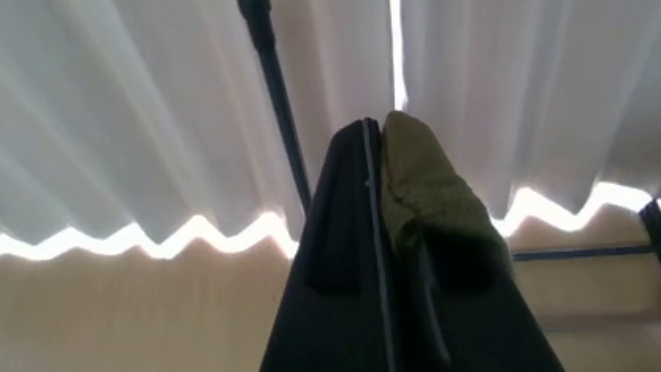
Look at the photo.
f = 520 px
### Tell me the distance from the viewpoint to the surface at (176,57).
32.1 inches

### From this vantage point, how far off is the surface at (92,220)?
48.7 inches

### Say which is nearer to the lens: the surface at (563,309) or the surface at (70,244).
The surface at (563,309)

### Tell me if the surface at (89,163) is nearer to the camera than 23 inches. True or false?
False

### Could you tell me how far apart the surface at (92,220) and the surface at (89,163) really are?
10.1 inches

### Please tell me the depth of the surface at (554,97) as seen from the camera.
34.2 inches

### How far from the surface at (70,244) is the surface at (563,309)?
46.3 inches

### Calculate the distance from the surface at (554,97) to the surface at (376,102).
11.9 inches

